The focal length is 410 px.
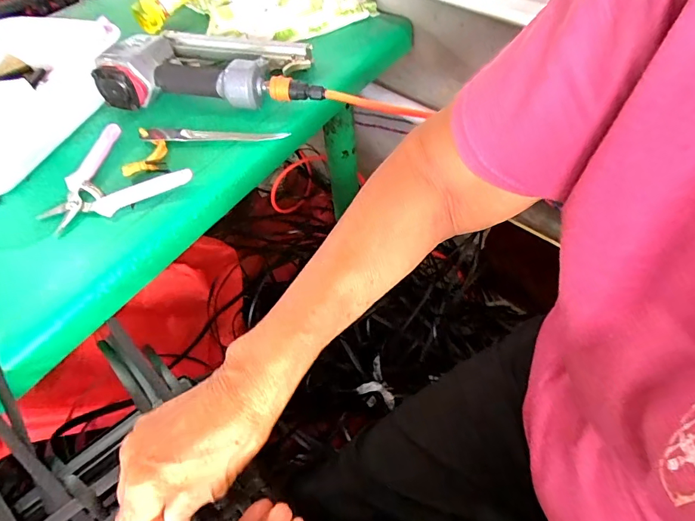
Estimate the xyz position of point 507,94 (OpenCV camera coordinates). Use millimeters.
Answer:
(87, -90, 221)

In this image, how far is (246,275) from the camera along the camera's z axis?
93.5cm

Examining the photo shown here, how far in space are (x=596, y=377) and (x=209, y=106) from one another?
1.616 feet

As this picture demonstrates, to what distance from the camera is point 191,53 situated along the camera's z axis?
554 mm

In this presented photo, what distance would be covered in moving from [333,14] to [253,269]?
0.539 m

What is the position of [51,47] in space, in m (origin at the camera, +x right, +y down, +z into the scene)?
(-0.401, -0.287, 0.548)

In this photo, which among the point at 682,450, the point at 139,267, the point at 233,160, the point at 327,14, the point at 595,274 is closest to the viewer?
the point at 682,450

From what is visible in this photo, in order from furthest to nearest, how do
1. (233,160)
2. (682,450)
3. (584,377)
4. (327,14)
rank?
(327,14) > (233,160) > (584,377) > (682,450)

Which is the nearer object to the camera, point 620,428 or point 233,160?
point 620,428

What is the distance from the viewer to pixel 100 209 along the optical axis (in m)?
0.412

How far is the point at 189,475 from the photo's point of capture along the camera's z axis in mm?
229

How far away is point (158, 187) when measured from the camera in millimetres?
419

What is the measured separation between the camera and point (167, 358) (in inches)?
26.53

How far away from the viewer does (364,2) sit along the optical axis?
2.060 feet

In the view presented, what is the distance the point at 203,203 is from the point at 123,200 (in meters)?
0.078

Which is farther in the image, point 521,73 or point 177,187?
point 177,187

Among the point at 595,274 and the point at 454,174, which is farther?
the point at 454,174

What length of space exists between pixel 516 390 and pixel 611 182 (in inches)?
11.10

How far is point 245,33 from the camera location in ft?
1.916

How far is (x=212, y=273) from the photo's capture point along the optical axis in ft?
2.766

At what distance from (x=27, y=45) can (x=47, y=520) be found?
583 millimetres

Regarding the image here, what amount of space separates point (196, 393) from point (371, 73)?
20.05 inches

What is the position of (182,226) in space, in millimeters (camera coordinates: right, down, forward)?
(-169, -34, 414)
